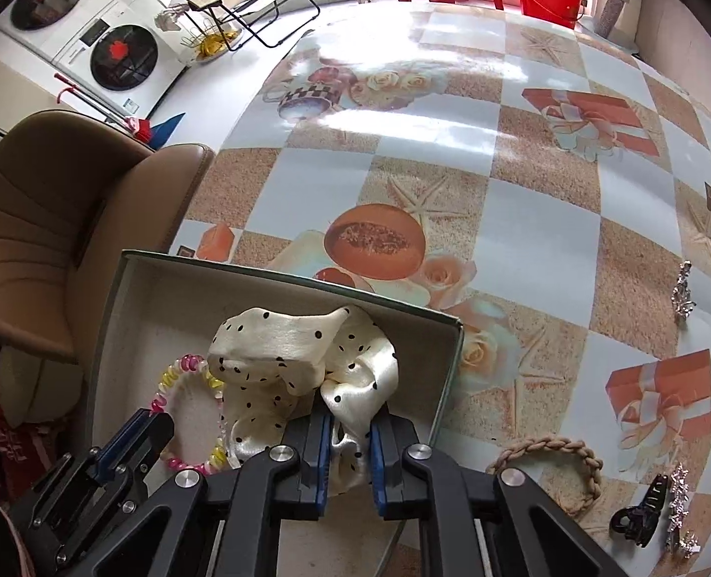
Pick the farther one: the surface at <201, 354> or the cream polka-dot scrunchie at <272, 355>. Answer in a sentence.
The surface at <201, 354> sits farther back.
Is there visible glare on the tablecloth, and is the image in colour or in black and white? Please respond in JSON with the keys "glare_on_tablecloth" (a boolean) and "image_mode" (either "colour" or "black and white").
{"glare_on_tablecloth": true, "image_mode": "colour"}
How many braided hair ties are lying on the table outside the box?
There is one braided hair tie on the table outside the box.
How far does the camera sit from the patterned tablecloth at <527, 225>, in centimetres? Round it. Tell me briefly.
14 centimetres from the camera.
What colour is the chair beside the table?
Brown
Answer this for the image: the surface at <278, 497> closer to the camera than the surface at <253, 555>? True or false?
False
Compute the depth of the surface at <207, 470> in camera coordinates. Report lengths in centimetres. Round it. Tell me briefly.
14 centimetres, roughly.
